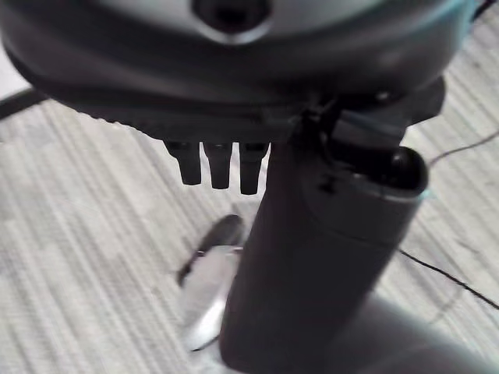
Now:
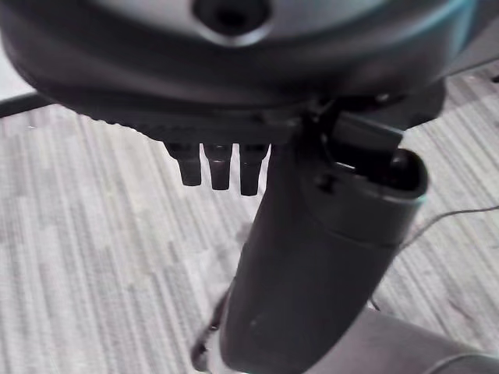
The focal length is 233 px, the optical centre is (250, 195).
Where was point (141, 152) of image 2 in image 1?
moved
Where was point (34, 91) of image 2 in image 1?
hidden
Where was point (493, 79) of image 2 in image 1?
out of view
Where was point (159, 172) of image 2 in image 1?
moved
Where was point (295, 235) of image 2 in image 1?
[283, 224]
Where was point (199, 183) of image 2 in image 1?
on the gripper
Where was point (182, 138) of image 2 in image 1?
on the gripper
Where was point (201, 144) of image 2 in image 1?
on the gripper
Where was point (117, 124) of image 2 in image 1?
on the gripper
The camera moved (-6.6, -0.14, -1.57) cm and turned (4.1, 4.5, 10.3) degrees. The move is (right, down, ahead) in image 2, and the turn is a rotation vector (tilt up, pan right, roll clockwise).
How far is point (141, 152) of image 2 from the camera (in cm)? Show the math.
Same point in image 1: it moved, so can't triangulate
Estimated depth: about 6.6 cm
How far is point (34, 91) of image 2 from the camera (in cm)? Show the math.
Same point in image 1: hidden, so can't triangulate
Estimated depth: about 85.3 cm
